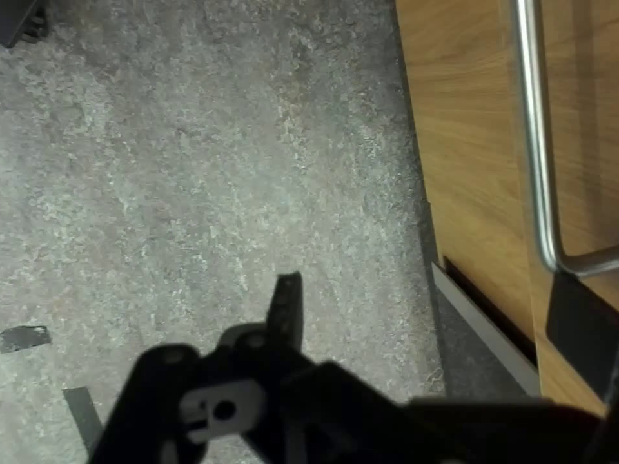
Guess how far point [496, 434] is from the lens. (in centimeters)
around 8.6 cm
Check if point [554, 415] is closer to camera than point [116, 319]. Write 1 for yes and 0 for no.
1
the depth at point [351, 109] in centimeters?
around 88.6 cm
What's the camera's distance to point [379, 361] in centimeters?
around 103.7 cm
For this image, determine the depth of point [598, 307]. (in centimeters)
around 12.9 cm
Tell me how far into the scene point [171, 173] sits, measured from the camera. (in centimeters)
around 89.8 cm
